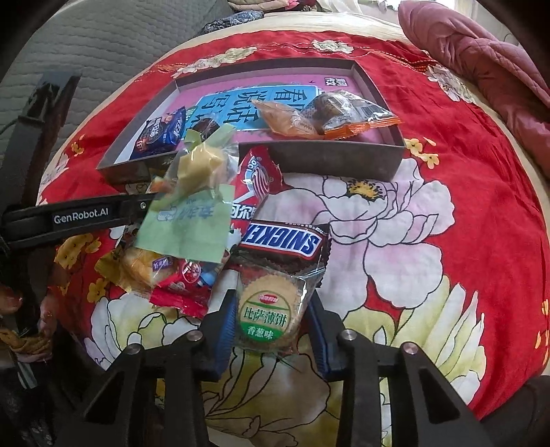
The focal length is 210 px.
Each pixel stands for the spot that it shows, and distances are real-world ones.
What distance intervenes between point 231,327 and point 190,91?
359 mm

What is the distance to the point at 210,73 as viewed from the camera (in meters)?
0.252

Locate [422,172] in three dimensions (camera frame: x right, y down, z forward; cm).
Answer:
(12.8, -5.9, 14.0)

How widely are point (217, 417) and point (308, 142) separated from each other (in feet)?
0.603

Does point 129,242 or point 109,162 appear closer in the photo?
point 129,242

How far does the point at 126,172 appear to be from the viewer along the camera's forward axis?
16.7 cm

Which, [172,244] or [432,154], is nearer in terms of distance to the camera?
[172,244]

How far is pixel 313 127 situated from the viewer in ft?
0.487

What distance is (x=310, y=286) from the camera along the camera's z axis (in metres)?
0.103

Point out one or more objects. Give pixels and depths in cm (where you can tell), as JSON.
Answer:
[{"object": "green-and-clear cake packet", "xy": [193, 220]}, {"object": "tray", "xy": [337, 161], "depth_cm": 13.8}, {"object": "red candy", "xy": [182, 292], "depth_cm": 10.3}, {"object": "round biscuit packet", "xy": [266, 309], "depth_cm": 9.8}, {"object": "red lollipop packet", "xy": [258, 182], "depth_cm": 13.1}, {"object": "yellow bread pack", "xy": [141, 268], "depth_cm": 11.0}]

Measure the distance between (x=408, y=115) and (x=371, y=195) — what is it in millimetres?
151

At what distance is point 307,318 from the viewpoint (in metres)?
0.097

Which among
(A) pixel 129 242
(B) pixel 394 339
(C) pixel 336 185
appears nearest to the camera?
(B) pixel 394 339

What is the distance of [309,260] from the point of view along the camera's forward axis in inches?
4.29

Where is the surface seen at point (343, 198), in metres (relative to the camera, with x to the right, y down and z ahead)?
(0.050, -0.030, 0.140)

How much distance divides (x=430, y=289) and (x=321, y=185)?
0.335 ft

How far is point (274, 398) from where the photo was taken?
3.50 inches

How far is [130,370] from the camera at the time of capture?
0.051 meters
